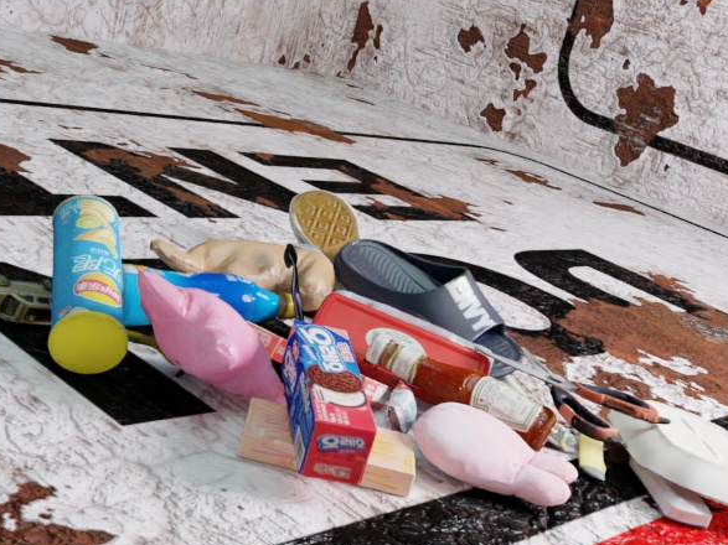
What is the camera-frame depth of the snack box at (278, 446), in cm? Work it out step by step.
Opposite edges: (244, 426), (416, 467)
Physical span parallel to the image plane ≈ 16.0 cm
Apparent span = √((416 − 244)² + (467 − 426)²) = 177 px
Focal length ≈ 1140 px
Distance from the camera = focal length × physical span ÷ apparent span = 1140 × 16.0 ÷ 177 = 103.1 cm
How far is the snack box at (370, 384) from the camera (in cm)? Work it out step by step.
Opposite edges: (249, 323), (400, 385)
Physical span parallel to the image plane ≈ 16.8 cm
Apparent span = √((400 − 249)² + (385 − 323)²) = 163 px
Distance from the camera = focal length × physical span ÷ apparent span = 1140 × 16.8 ÷ 163 = 117.5 cm
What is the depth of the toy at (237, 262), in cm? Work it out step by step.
Opposite edges: (154, 240), (328, 294)
Physical span parallel to the image plane ≈ 21.9 cm
Apparent span = √((328 − 154)² + (294 − 240)²) = 182 px
Distance from the camera = focal length × physical span ÷ apparent span = 1140 × 21.9 ÷ 182 = 137.2 cm
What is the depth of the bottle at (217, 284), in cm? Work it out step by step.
Opposite edges: (124, 295), (279, 295)
Physical span parallel to the image plane ≈ 17.0 cm
Apparent span = 279 − 124 = 155 px
Distance from the camera = focal length × physical span ÷ apparent span = 1140 × 17.0 ÷ 155 = 125.0 cm
